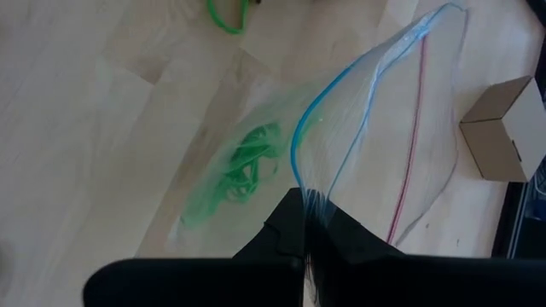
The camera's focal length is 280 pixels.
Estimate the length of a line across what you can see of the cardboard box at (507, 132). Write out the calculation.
Actual size ≈ 14.1 cm
Edge pixels: (491, 86), (524, 181)
Apparent size = sqrt((524 - 491)^2 + (181 - 86)^2) = 101 px
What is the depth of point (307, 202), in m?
0.09
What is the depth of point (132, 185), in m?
0.21
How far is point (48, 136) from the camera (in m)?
0.18
